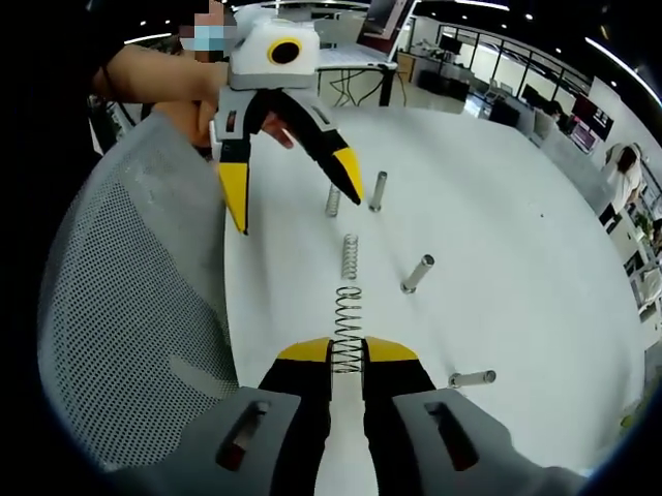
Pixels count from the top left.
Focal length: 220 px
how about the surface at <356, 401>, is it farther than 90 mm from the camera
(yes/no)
yes
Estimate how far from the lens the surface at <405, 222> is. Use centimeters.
about 28.0 cm
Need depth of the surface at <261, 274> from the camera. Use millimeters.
about 224 mm
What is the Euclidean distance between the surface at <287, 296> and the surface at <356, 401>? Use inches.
about 4.8 in
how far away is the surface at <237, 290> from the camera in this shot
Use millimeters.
about 209 mm
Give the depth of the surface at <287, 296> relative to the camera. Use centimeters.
about 21.2 cm
